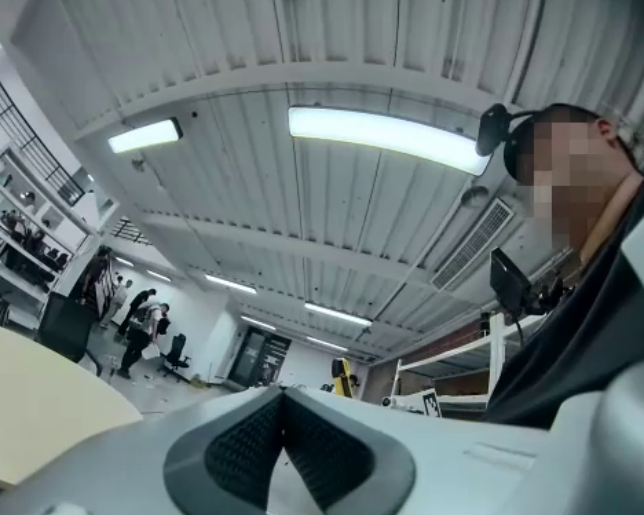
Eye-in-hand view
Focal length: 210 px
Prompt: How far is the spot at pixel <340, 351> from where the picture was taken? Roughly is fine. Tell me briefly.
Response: 5.2 m from the camera.

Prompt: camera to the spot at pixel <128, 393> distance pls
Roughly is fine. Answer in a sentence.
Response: It's about 1.9 m away.

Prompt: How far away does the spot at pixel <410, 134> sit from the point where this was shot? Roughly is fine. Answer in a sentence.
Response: The camera is 1.1 m from the spot at pixel <410, 134>.

